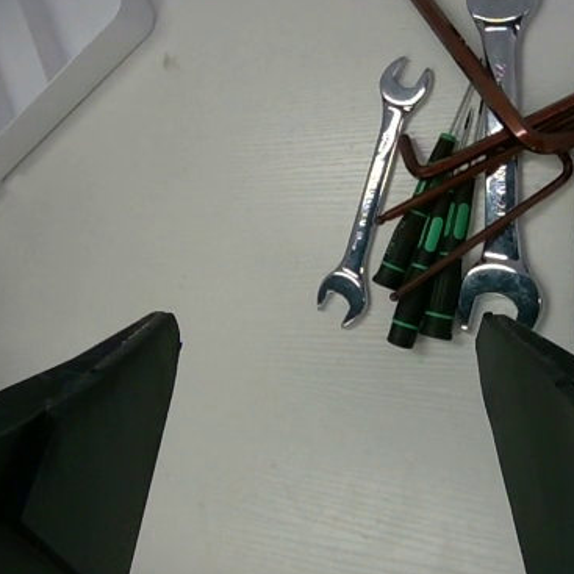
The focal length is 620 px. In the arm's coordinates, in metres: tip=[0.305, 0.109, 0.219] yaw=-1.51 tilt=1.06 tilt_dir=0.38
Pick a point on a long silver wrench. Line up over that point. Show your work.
Long silver wrench: at (502, 274)
Going straight down, the gripper lands at: (520, 319)
Offset right in the picture: about -0.008 m
Offset up in the picture: about 0.024 m
Picture right, in the arm's axes = (cos(yaw), sin(yaw)) = (cos(-1.51), sin(-1.51)) = (0.061, -0.998)
Picture up, in the arm's axes = (-sin(yaw), cos(yaw)) = (0.998, 0.061)
Move = offset right * picture right + offset up * picture up = -0.008 * (0.061, -0.998) + 0.024 * (0.998, 0.061) = (0.023, 0.009) m
Goal = tip + move = (0.305, 0.109) + (0.023, 0.009) = (0.328, 0.118) m
Length of the move = sqrt(0.023^2 + 0.009^2) = 0.025 m
Lined up to begin with (within 0.02 m)? 0.025 >= 0.02, so no
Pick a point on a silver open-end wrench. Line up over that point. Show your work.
Silver open-end wrench: at (401, 100)
Going straight down, the gripper lands at: (520, 319)
Offset right in the picture: about -0.066 m
Offset up in the picture: about 0.133 m
Picture right, in the arm's axes = (cos(yaw), sin(yaw)) = (cos(-1.51), sin(-1.51)) = (0.061, -0.998)
Picture up, in the arm's axes = (-sin(yaw), cos(yaw)) = (0.998, 0.061)
Move = offset right * picture right + offset up * picture up = -0.066 * (0.061, -0.998) + 0.133 * (0.998, 0.061) = (0.129, 0.074) m
Goal = tip + move = (0.305, 0.109) + (0.129, 0.074) = (0.434, 0.183) m
Length of the move = sqrt(0.129^2 + 0.074^2) = 0.149 m
Lined up to begin with (within 0.02 m)? 0.149 >= 0.02, so no
